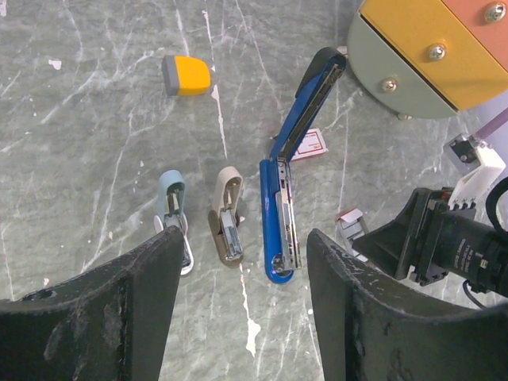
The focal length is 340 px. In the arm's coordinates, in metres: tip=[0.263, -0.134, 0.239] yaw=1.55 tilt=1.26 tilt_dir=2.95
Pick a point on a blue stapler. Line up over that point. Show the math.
Blue stapler: at (280, 254)
Where the gripper would land: (145, 276)
Gap right in the image ~ 0.150 m
Gap up in the image ~ 0.033 m
Image right, in the arm's axes = (cos(yaw), sin(yaw)) = (cos(1.55), sin(1.55)) = (0.021, 1.000)
Image up, in the arm's axes = (-sin(yaw), cos(yaw)) = (-1.000, 0.021)
Move = gap right * image right + gap up * image up = 0.150 * (0.021, 1.000) + 0.033 * (-1.000, 0.021) = (-0.030, 0.151) m
Target = tip + move = (0.263, -0.134) + (-0.030, 0.151) = (0.233, 0.017) m
Distance to move = sqrt((-0.030)**2 + 0.151**2) = 0.154 m
Lined up to begin with (within 0.02 m)? 0.154 >= 0.02, so no
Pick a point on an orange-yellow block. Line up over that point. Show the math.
Orange-yellow block: at (187, 78)
Where the gripper would land: (145, 276)
Gap right in the image ~ 0.017 m
Gap up in the image ~ 0.223 m
Image right, in the arm's axes = (cos(yaw), sin(yaw)) = (cos(1.55), sin(1.55)) = (0.021, 1.000)
Image up, in the arm's axes = (-sin(yaw), cos(yaw)) = (-1.000, 0.021)
Move = gap right * image right + gap up * image up = 0.017 * (0.021, 1.000) + 0.223 * (-1.000, 0.021) = (-0.223, 0.022) m
Target = tip + move = (0.263, -0.134) + (-0.223, 0.022) = (0.040, -0.112) m
Distance to move = sqrt((-0.223)**2 + 0.022**2) = 0.224 m
Lined up to begin with (within 0.02 m)? 0.224 >= 0.02, so no
